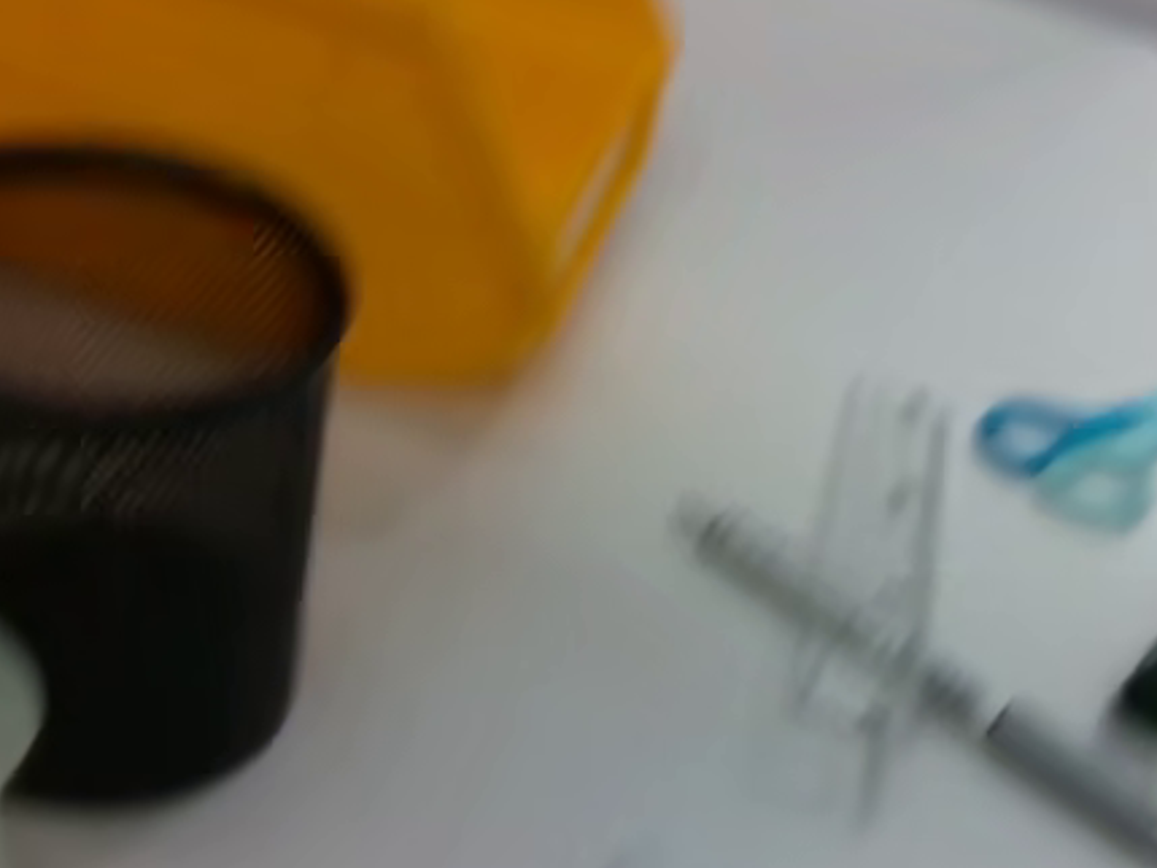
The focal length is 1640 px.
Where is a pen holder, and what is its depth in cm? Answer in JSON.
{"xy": [84, 454], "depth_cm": 25.6}
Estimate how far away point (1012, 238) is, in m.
0.568
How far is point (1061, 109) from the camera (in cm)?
65.9
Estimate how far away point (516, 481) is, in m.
0.416
